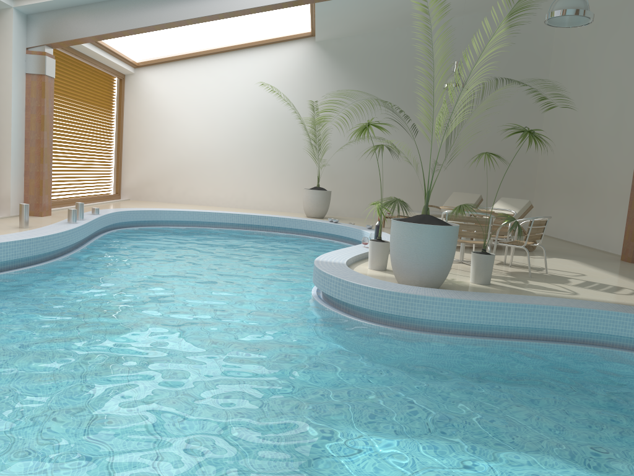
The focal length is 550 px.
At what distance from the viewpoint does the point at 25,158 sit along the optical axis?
8588 mm

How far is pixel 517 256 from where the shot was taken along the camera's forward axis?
844 cm

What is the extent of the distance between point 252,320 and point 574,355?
2660 millimetres

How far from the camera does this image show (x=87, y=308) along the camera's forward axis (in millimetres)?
4656

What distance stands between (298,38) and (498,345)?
10.4 meters

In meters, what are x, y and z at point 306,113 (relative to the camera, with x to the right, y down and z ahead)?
(-0.26, -3.04, 13.38)

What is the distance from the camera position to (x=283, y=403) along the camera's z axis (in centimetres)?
308

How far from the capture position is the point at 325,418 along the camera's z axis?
2.93 metres

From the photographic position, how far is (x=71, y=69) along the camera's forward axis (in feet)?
36.2

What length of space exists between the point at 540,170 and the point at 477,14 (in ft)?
13.2

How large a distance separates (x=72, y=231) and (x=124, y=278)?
1.63 meters

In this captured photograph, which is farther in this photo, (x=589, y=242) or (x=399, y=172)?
(x=399, y=172)

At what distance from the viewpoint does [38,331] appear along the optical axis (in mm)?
3966

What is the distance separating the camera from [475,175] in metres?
13.6

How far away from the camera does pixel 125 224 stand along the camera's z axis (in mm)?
10180

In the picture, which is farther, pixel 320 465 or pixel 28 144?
pixel 28 144

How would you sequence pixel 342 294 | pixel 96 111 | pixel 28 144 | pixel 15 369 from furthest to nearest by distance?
pixel 96 111, pixel 28 144, pixel 342 294, pixel 15 369

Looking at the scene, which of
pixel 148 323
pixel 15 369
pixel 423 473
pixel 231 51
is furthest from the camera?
pixel 231 51

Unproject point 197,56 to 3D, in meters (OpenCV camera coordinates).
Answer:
(-2.85, -4.35, 13.13)

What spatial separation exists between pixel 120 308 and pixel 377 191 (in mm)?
9585

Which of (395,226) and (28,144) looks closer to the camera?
(395,226)

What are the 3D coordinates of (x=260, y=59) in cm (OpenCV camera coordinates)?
(-135, -429, 1323)

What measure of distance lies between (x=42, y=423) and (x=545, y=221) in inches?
238
